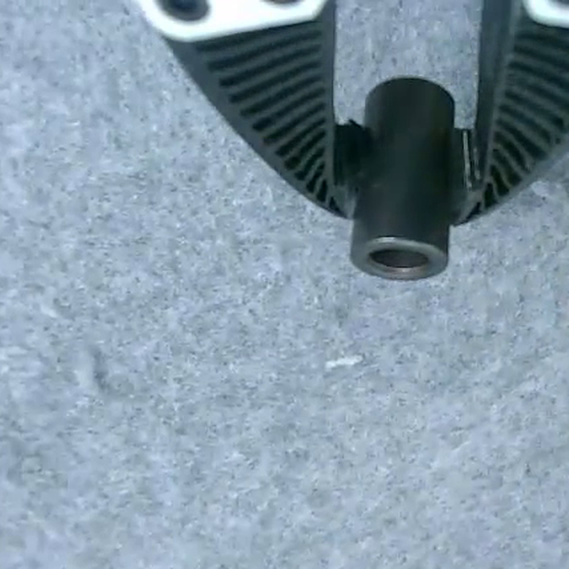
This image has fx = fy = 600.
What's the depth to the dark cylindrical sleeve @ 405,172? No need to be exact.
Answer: 5 inches
